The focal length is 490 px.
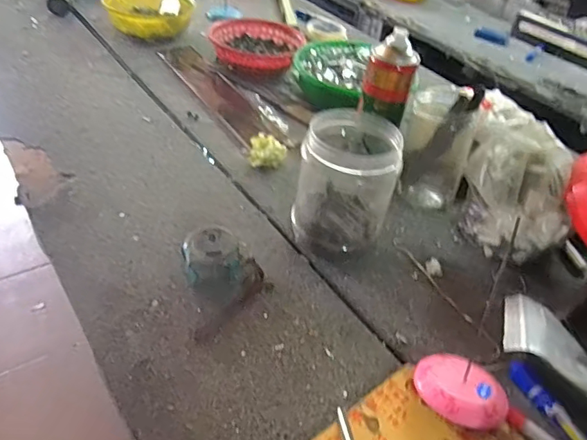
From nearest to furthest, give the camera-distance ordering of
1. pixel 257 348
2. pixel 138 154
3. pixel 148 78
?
1. pixel 257 348
2. pixel 138 154
3. pixel 148 78

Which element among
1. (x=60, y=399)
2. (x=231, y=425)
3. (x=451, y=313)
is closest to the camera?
(x=231, y=425)

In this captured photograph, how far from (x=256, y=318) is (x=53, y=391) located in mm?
1273

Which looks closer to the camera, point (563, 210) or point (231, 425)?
point (231, 425)

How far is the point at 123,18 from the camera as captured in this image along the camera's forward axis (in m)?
1.003

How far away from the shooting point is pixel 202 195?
683 millimetres

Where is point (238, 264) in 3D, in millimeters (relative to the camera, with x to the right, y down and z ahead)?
(-66, 53, 580)

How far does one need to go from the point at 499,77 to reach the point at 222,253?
117.2cm

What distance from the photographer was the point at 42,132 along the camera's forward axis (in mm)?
774

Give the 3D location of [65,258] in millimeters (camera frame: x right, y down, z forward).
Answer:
(-268, 45, 573)

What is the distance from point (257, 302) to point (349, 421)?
0.165 metres

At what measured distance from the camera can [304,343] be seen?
0.513 m

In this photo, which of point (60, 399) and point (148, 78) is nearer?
point (148, 78)

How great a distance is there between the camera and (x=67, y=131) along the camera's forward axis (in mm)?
788

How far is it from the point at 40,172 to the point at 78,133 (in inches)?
4.46

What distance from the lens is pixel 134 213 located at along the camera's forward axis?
645 mm

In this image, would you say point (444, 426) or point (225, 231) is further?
point (225, 231)

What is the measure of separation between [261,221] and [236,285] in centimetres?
12.1

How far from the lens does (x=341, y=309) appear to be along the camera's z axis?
55.0cm

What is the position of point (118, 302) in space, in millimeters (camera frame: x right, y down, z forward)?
(-190, 90, 532)

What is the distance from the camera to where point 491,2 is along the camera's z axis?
5.766 ft

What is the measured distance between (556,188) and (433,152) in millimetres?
181

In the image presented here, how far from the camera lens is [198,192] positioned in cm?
68.6
